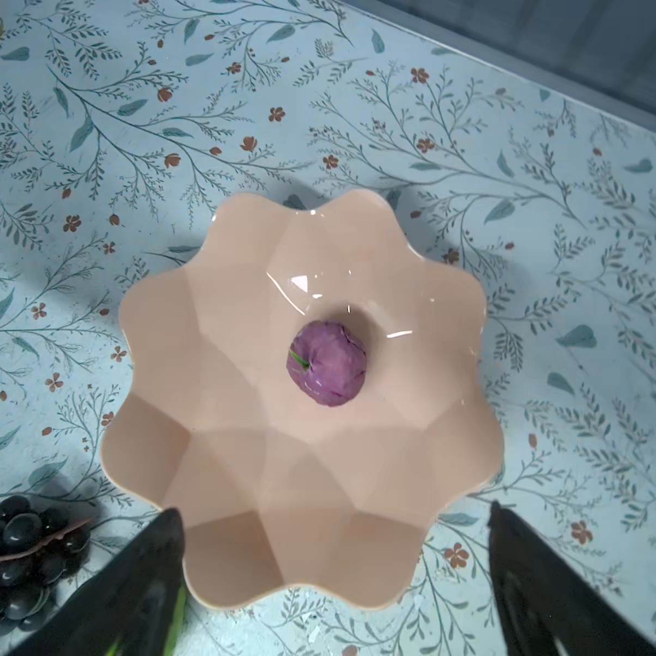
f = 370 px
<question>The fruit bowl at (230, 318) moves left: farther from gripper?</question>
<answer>Yep.</answer>
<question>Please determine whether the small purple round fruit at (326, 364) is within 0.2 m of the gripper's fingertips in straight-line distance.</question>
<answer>Yep.</answer>
